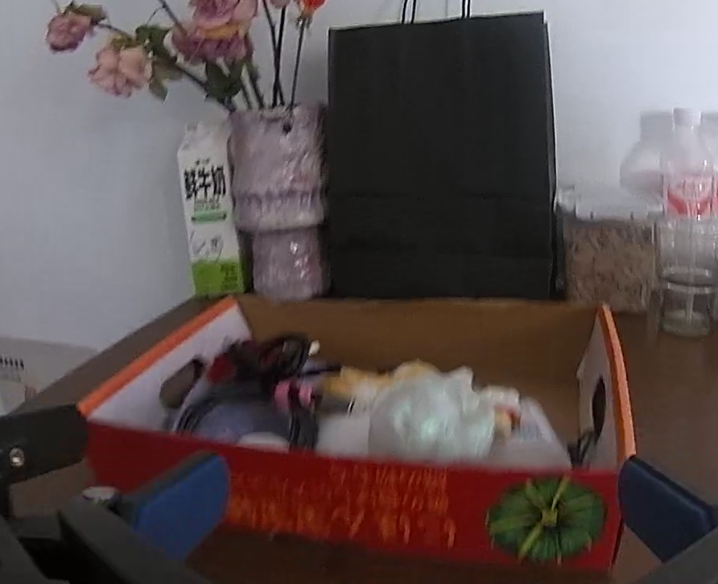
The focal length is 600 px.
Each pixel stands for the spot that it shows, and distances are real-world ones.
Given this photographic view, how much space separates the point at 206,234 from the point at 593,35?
0.560 m

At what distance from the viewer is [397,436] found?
283 mm

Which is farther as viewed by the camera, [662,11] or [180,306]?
[180,306]

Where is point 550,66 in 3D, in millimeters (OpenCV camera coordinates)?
(211, -257, 617)

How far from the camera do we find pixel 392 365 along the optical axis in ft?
1.727

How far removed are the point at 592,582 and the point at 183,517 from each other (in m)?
0.248

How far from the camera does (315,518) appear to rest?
311 mm

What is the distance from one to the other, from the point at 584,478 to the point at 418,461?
79 mm

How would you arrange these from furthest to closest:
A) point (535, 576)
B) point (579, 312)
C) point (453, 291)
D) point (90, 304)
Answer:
point (90, 304) > point (453, 291) > point (579, 312) > point (535, 576)

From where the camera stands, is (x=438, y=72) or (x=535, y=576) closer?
(x=535, y=576)

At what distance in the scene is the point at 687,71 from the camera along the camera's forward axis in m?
0.604

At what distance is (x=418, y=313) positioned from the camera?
503mm

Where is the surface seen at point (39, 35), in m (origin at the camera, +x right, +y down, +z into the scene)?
(-0.605, -0.475, 0.924)

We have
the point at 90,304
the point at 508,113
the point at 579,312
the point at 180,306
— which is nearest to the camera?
the point at 579,312

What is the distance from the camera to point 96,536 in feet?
0.242

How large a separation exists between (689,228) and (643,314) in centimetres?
11.2

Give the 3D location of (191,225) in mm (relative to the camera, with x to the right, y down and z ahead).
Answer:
(-229, -91, 794)

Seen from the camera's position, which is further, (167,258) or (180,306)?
(167,258)

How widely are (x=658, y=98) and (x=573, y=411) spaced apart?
426mm

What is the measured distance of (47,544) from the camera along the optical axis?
0.251 feet

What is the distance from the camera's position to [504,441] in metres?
0.324

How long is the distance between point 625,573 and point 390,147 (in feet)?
1.683

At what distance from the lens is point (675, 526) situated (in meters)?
0.095
